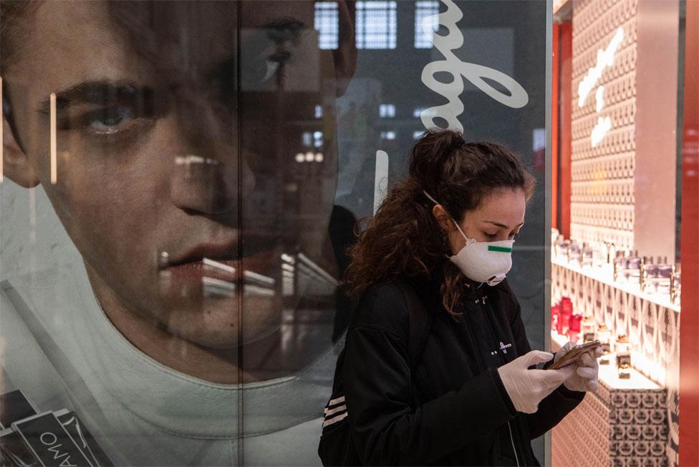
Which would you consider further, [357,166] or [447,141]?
[357,166]

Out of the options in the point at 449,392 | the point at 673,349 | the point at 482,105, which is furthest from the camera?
the point at 673,349

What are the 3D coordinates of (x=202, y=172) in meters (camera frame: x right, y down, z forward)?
(-0.53, -0.22, 2.64)

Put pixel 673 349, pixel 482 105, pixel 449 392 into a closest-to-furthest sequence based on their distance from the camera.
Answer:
1. pixel 449 392
2. pixel 482 105
3. pixel 673 349

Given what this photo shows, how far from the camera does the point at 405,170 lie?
258 cm

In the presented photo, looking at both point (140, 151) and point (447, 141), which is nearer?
point (447, 141)

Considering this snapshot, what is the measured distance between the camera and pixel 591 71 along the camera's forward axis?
203 inches

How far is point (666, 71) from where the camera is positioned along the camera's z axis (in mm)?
4258

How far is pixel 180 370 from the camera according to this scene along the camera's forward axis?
271 centimetres

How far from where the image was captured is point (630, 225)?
14.6 ft

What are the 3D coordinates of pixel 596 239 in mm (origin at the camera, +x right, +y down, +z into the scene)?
(1737, 40, 5148)

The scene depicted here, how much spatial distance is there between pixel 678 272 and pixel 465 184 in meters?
2.55

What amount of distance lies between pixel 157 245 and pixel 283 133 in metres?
0.62

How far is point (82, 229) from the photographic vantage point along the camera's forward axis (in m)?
2.68

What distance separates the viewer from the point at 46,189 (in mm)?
2682

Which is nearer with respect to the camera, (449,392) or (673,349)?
(449,392)

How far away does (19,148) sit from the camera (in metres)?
2.67

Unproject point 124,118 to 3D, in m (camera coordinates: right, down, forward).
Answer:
(-0.81, -0.41, 2.63)

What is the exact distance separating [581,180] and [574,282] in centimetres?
105

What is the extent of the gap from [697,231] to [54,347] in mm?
2459

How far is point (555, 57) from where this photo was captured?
5.76 meters

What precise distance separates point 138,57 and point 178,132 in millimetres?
303

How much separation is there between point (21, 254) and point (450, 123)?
164 cm
